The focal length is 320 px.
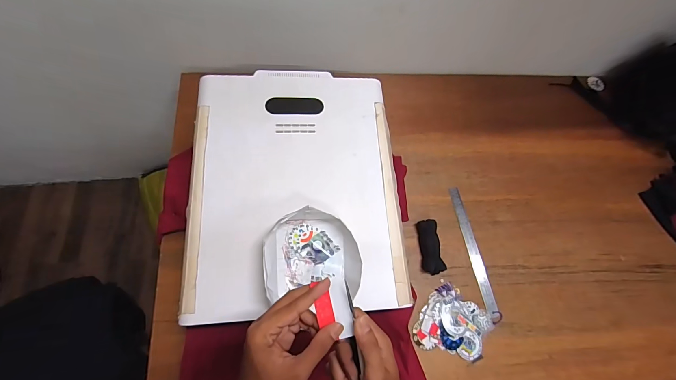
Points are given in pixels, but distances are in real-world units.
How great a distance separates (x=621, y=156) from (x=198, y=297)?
1.214 meters

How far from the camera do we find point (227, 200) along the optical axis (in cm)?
60.3

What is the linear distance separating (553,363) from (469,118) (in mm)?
654

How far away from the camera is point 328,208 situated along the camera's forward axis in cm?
62.0

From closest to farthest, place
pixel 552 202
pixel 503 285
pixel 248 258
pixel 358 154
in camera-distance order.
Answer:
pixel 248 258
pixel 358 154
pixel 503 285
pixel 552 202

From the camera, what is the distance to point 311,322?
0.368 meters

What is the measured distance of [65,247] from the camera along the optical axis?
145.3 centimetres

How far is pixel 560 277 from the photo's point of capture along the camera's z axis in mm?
795

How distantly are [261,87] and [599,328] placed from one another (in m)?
0.975

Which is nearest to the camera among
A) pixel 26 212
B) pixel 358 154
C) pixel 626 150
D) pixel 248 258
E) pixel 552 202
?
pixel 248 258

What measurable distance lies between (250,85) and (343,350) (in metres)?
0.559

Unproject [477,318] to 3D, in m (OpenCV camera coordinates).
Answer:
(0.324, 0.298, 0.735)

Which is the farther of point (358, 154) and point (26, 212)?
point (26, 212)

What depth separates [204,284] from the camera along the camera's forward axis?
1.780 feet

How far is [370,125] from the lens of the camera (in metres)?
0.690

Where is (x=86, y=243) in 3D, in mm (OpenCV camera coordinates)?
(-1163, 249, 1466)

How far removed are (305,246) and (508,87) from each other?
2.686 feet

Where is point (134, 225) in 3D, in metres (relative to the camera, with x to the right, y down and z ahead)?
(-0.959, 0.170, 1.497)

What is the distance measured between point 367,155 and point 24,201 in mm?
1734

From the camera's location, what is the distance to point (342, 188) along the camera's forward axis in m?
0.634

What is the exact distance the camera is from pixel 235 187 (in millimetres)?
615

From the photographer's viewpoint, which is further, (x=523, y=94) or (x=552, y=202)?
(x=523, y=94)

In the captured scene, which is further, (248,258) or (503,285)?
(503,285)
